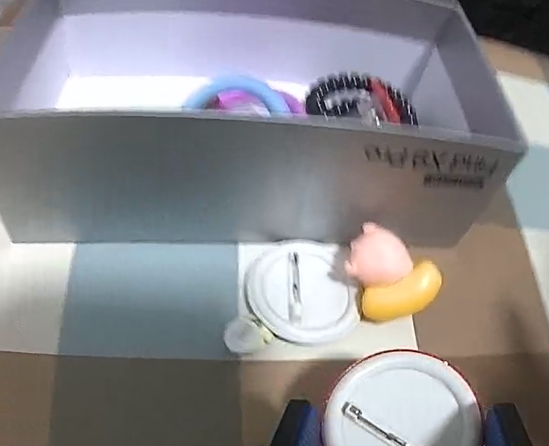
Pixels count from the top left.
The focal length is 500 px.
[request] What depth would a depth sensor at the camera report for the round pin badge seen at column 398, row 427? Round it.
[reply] roughly 11 centimeters
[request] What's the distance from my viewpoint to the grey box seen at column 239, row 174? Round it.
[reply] roughly 15 centimeters
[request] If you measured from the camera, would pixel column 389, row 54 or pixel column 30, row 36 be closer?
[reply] pixel column 30, row 36
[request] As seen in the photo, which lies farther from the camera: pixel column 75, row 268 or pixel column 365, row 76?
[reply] pixel column 365, row 76
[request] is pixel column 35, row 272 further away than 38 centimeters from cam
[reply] no
